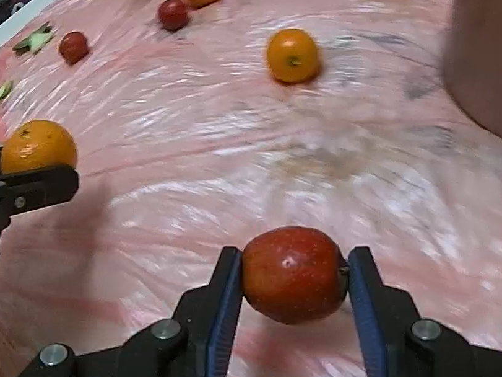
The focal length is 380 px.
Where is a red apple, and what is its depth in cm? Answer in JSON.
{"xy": [294, 273], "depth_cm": 10.1}
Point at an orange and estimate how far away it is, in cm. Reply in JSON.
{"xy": [39, 147], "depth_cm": 15.5}
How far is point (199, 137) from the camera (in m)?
0.236
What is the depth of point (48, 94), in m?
0.312
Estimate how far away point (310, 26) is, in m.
0.305
